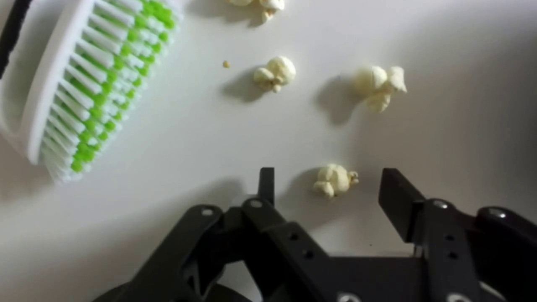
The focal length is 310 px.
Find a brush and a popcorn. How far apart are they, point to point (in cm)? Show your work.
Brush: at (88, 86), depth ≈ 12.8 cm
Popcorn: at (334, 180), depth ≈ 16.9 cm
Gap in the image plane ≈ 11.9 cm
Depth gap = 16.9 - 12.8 = 4.1 cm
Distance = √(gap in the image plane² + depth gap²) = √(11.9² + 4.1²) = 12.6 cm
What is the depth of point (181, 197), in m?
0.178
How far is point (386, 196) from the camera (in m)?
0.158
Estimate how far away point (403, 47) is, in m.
0.162
